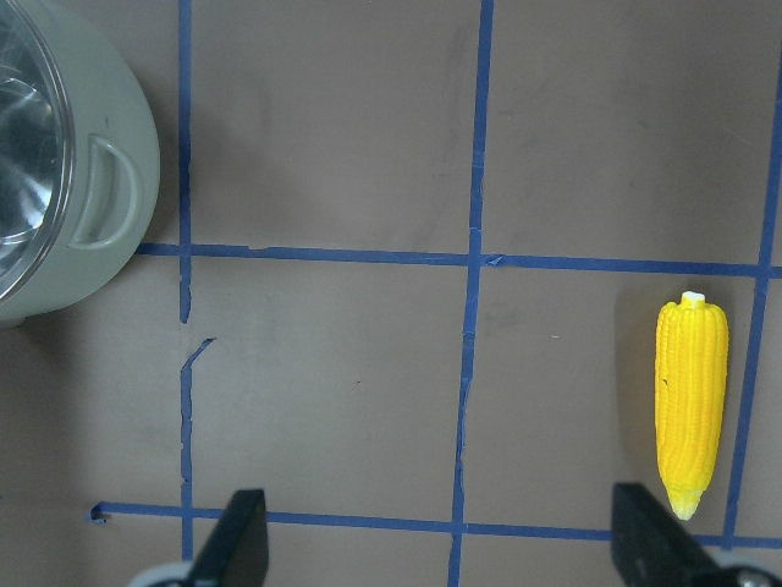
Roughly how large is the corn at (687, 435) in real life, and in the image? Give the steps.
Physical size ~ 18.8 cm
Opposite edges: (685, 519), (693, 293)
Apparent size = sqrt((693 - 685)**2 + (519 - 293)**2) = 226 px
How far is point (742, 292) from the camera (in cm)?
46.4
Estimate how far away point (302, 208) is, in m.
0.470
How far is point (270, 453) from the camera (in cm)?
50.1
